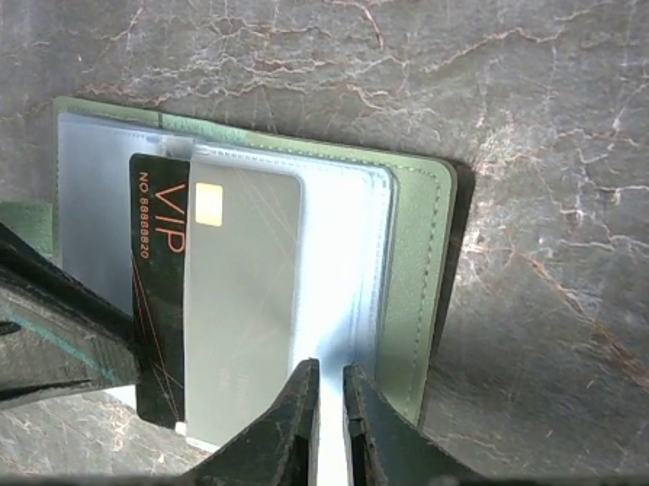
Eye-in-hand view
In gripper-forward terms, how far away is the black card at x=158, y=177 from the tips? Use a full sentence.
In the gripper's forward direction, the gap from the tips to the black card at x=158, y=177 measures 1.8 in.

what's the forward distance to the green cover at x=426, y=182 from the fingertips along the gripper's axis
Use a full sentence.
Ignoring sideways offset, the green cover at x=426, y=182 is ahead of the fingertips along the approach axis by 1.0 in.

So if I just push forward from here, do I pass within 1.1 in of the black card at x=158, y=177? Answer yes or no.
No.

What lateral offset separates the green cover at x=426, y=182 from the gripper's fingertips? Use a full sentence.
The sideways correction needed to align the end effector with the green cover at x=426, y=182 is 0.9 in to the right.

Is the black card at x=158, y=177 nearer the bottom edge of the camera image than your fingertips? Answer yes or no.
No.

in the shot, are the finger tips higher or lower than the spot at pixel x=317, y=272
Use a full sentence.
In the shot, the finger tips appear lower than the spot at pixel x=317, y=272.

